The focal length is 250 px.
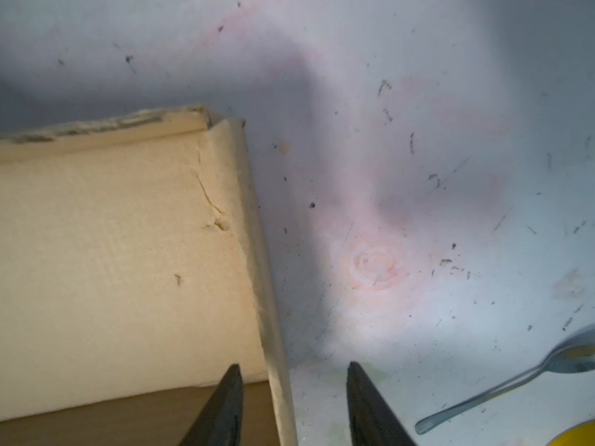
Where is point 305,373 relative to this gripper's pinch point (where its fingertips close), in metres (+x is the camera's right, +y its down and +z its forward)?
(0.010, 0.050, 0.090)

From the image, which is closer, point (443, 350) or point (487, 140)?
point (487, 140)

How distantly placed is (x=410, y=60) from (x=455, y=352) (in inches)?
7.62

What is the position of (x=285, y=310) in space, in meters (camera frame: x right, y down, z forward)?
(-0.008, 0.053, 0.161)

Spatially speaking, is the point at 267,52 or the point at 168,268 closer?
the point at 267,52

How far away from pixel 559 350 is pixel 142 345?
31.4 cm

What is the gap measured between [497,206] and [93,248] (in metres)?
0.23

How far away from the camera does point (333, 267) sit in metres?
0.15

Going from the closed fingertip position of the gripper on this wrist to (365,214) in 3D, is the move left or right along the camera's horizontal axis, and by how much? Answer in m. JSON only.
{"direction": "right", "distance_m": 0.042}

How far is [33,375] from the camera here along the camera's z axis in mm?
149

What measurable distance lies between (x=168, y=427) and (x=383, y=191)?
0.600 ft

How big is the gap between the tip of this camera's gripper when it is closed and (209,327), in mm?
83

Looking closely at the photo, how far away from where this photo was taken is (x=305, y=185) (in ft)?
0.44

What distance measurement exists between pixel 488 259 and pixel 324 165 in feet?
0.42

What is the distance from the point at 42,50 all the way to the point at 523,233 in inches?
10.41

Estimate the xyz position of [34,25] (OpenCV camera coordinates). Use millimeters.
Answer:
(-103, -72, 99)

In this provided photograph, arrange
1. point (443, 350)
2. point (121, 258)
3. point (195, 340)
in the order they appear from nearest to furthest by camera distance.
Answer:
1. point (121, 258)
2. point (195, 340)
3. point (443, 350)

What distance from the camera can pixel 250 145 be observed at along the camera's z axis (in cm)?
12.5

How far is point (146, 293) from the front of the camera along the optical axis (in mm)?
142

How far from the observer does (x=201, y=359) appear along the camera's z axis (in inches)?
6.44

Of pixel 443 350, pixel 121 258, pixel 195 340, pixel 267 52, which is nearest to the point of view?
pixel 267 52

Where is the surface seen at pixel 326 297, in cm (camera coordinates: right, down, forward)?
(1.9, 4.5, 16.1)

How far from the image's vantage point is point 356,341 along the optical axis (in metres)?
0.18

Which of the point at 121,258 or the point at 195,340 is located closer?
the point at 121,258

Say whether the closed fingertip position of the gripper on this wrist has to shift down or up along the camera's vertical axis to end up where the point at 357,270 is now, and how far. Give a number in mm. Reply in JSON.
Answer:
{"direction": "up", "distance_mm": 26}

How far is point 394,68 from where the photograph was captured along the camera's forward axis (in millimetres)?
122

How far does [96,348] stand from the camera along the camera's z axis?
14.9cm
